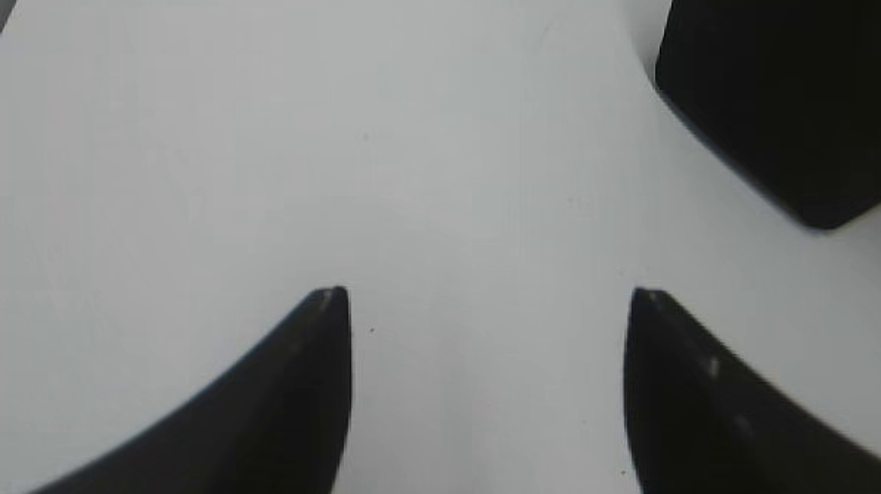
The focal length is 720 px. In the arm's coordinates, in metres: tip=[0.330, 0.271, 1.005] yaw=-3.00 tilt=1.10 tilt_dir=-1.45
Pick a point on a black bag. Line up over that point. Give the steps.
Black bag: pixel (812, 42)
Going straight down, the gripper lands: below the picture
Error right in the picture ≈ 0.151 m
Error up in the picture ≈ 0.205 m
Picture right, in the arm's axes = (cos(yaw), sin(yaw)) = (cos(-3.00), sin(-3.00)) = (-0.990, -0.141)
Picture up, in the arm's axes = (-sin(yaw), cos(yaw)) = (0.141, -0.990)
Move = error right * picture right + error up * picture up = 0.151 * (-0.990, -0.141) + 0.205 * (0.141, -0.990) = (-0.121, -0.224) m
Target = tip + move = (0.330, 0.271) + (-0.121, -0.224) = (0.209, 0.047) m
Length of the move = sqrt((-0.121)^2 + (-0.224)^2) = 0.255 m
Lined up before the move (within 0.02 m)? 0.255 >= 0.02, so no
